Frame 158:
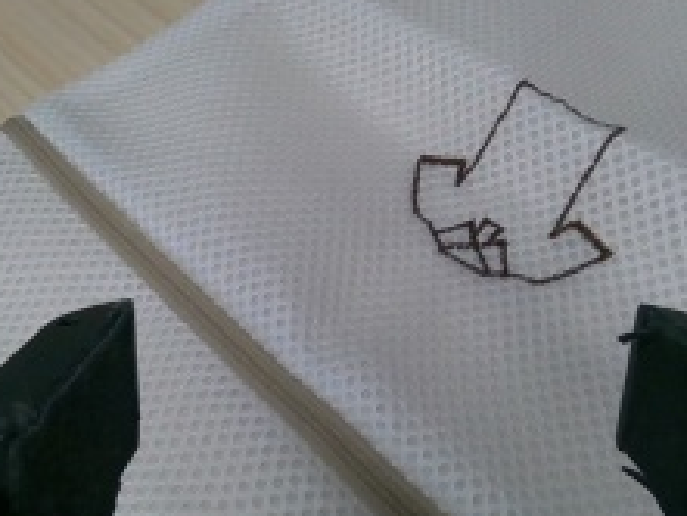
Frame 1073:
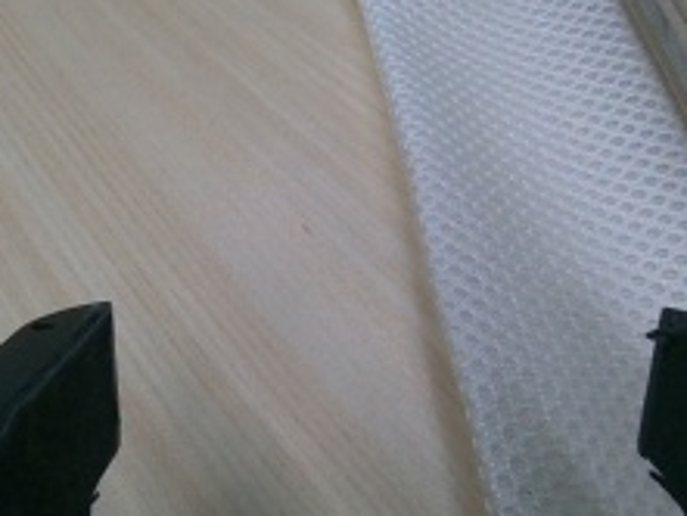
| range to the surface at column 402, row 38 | 17.3 centimetres. |
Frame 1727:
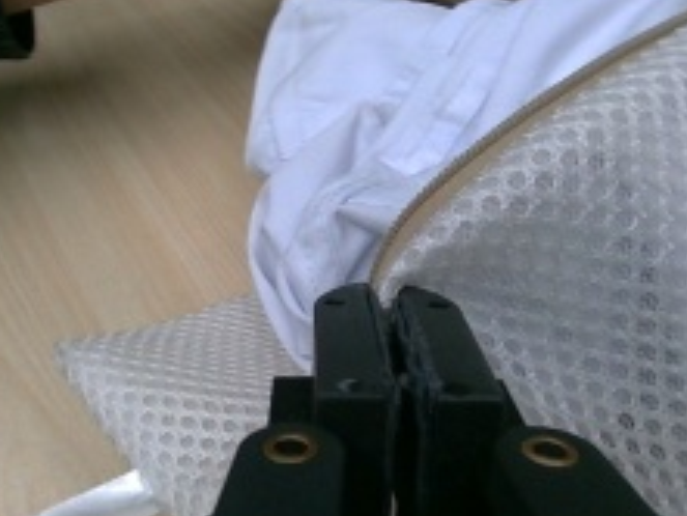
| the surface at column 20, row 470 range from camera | 18.4 centimetres. |
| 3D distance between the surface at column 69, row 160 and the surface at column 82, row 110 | 3.0 centimetres. |
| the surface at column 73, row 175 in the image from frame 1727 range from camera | 25.8 centimetres. |
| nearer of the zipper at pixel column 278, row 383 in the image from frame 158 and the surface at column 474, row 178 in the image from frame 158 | The zipper at pixel column 278, row 383 in the image from frame 158. |
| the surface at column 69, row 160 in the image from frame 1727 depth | 26.4 centimetres. |
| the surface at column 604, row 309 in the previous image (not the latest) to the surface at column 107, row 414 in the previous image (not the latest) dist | 9.7 centimetres. |
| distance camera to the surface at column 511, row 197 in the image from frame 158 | 20.5 centimetres. |
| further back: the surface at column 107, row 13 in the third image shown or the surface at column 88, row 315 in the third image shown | The surface at column 107, row 13 in the third image shown. |
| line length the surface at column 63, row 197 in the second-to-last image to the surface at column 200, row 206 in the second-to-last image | 3.1 centimetres. |
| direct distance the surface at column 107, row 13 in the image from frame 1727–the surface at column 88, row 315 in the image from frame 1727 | 17.8 centimetres. |
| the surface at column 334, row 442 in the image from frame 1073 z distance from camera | 12.3 centimetres. |
